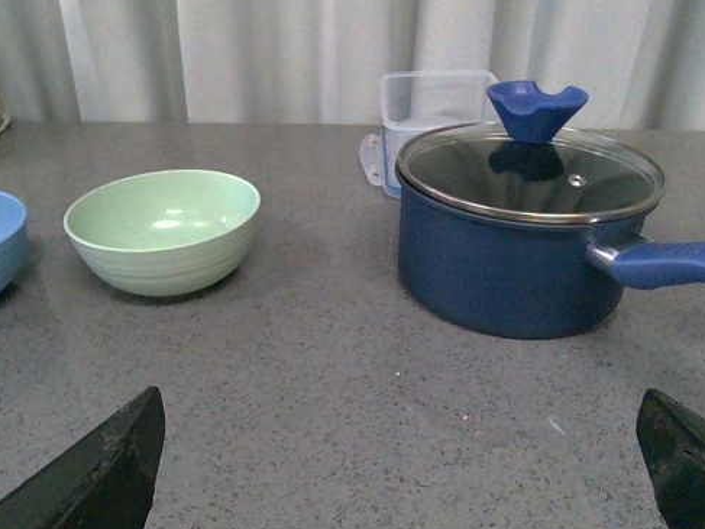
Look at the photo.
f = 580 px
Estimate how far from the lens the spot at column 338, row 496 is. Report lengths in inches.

10.3

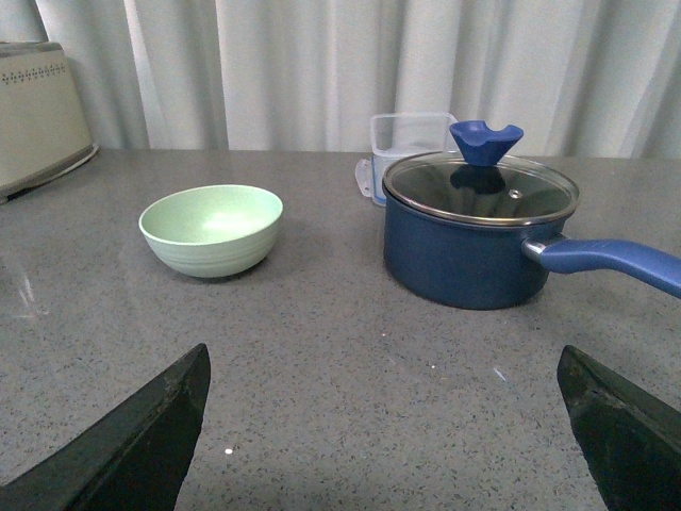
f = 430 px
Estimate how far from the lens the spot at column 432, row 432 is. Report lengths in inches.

10.2

